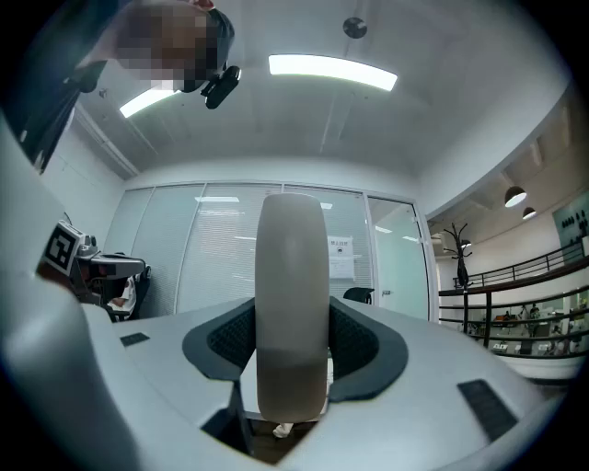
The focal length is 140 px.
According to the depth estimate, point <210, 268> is 1.3 meters from the camera.
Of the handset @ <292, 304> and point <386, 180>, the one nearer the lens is the handset @ <292, 304>.
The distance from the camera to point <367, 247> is 1.5 meters.
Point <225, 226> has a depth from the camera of 1.5 meters.
